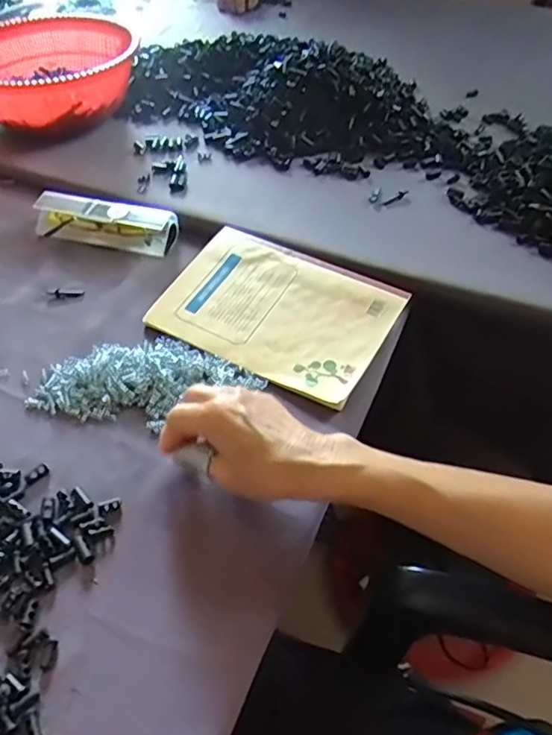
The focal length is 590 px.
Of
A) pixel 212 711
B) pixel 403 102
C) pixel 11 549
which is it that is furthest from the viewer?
pixel 403 102

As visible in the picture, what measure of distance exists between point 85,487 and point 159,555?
0.273 feet

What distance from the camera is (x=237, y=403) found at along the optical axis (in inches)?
15.40

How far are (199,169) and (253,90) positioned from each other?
17.5cm

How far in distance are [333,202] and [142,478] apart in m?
0.393

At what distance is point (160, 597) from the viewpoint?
37.6 cm

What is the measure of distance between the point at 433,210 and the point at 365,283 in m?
0.169

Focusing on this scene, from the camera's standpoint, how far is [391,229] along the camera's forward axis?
637mm

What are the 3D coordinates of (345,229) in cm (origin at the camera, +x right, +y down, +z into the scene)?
(7.7, -15.2, 64.3)

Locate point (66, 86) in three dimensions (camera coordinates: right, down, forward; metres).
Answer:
(-0.262, -0.353, 0.733)

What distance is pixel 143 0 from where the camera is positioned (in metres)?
1.207

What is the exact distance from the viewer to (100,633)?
1.197ft

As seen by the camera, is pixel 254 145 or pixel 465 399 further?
pixel 254 145

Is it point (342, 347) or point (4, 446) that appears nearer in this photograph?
point (4, 446)

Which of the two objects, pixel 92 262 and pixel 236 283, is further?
pixel 92 262

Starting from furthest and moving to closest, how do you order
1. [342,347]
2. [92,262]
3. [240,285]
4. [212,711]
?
[92,262]
[240,285]
[342,347]
[212,711]

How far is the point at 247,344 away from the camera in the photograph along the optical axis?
0.526m

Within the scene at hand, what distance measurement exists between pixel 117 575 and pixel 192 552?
5.1 cm

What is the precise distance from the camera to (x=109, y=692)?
1.129 feet

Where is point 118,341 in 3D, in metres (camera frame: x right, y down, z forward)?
(-0.148, -0.025, 0.548)

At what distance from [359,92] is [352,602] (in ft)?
2.117

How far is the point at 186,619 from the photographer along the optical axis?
14.45 inches

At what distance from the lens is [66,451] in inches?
18.01
